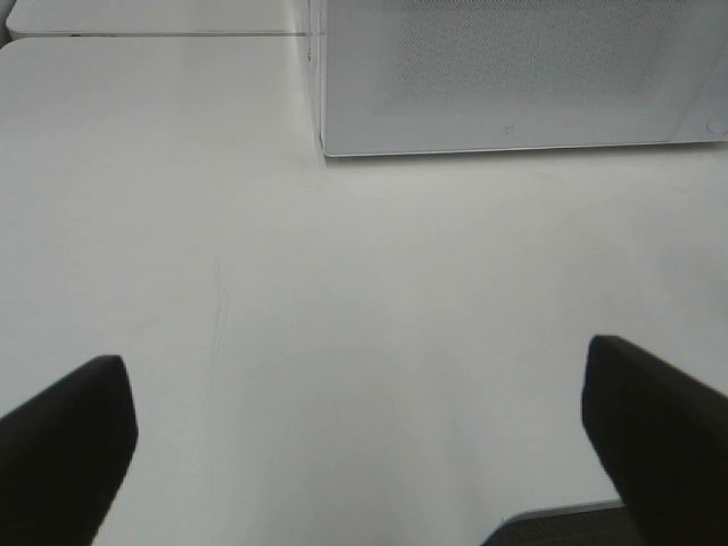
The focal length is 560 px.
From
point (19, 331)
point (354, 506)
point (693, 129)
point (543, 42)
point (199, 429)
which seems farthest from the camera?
point (693, 129)

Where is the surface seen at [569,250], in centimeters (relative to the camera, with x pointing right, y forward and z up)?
(17.5, 47.4, -0.2)

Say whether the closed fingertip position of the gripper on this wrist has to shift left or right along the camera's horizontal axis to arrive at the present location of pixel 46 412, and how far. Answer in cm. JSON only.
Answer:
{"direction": "left", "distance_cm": 5.2}

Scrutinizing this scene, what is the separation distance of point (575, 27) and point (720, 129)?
21.1 cm

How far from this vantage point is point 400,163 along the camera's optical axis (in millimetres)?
537

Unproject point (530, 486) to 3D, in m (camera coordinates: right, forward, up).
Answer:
(0.103, 0.345, -0.145)

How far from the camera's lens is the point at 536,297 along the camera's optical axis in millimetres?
440

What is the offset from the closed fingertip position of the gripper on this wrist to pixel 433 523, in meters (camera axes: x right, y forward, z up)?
(0.042, 0.206, -0.127)

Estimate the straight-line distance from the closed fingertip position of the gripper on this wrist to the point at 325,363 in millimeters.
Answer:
276

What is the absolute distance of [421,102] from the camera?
48.1cm

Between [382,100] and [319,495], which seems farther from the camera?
[382,100]

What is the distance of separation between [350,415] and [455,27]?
297mm

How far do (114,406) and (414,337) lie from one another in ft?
1.03

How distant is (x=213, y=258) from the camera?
17.64 inches

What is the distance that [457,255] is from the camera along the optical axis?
46.3 cm

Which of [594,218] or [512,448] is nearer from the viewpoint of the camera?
[512,448]

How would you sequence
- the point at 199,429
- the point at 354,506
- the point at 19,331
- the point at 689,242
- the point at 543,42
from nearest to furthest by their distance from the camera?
the point at 354,506, the point at 199,429, the point at 19,331, the point at 543,42, the point at 689,242

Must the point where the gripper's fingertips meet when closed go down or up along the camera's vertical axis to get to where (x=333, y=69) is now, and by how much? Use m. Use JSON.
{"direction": "up", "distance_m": 0.175}

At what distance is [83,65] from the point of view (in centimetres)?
61.8

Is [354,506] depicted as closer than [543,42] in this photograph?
Yes

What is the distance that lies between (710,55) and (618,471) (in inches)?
19.18

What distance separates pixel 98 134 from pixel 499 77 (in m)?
0.38

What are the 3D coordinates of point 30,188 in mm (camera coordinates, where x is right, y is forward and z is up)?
(-286, 490, 52)

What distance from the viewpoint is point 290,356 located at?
15.50 inches

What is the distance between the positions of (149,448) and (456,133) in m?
0.36

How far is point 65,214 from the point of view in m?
0.47

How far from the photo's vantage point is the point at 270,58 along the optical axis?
64.9cm
